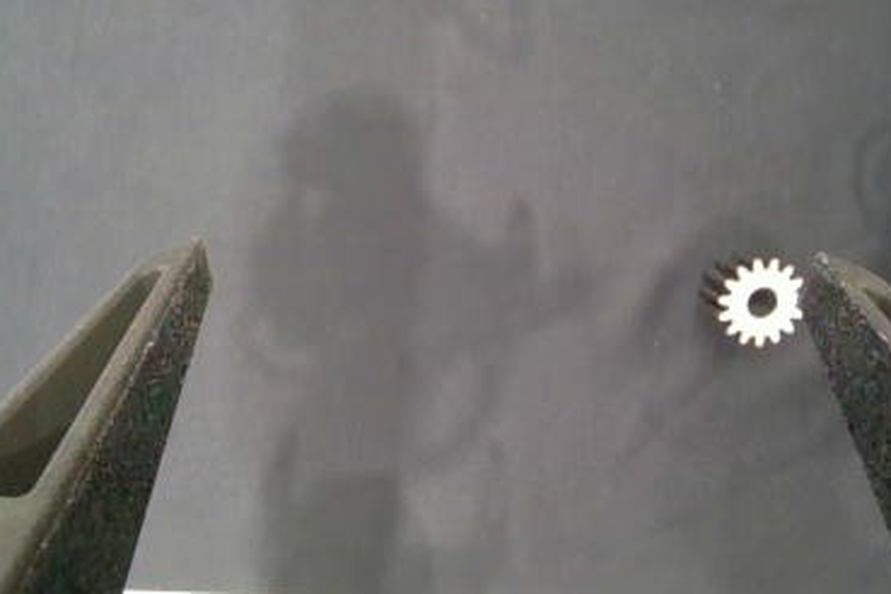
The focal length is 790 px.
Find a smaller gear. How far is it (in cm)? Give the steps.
Position in the image: (749, 293)
Endpoints: (748, 343), (753, 261)
Span in pixels = √((753 − 748)² + (343 − 261)²) = 82 px
Real span ≈ 3.9 cm
Distance = focal length × real span / span in pixels = 790 × 3.9 / 82 = 37.6 cm
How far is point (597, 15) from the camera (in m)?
0.355
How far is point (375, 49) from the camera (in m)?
0.351
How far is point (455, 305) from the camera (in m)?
0.381
